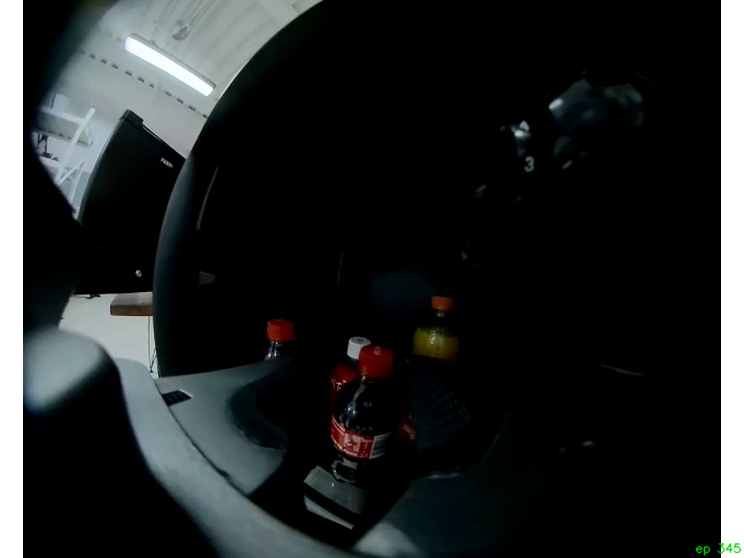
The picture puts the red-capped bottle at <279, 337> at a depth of 139 mm.
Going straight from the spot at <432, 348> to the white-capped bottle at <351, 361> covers 99 mm.
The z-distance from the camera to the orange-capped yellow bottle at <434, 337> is 188 mm.
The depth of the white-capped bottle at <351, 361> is 184 mm.
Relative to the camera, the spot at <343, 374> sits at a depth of 170 mm.
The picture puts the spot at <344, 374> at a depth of 170 mm.
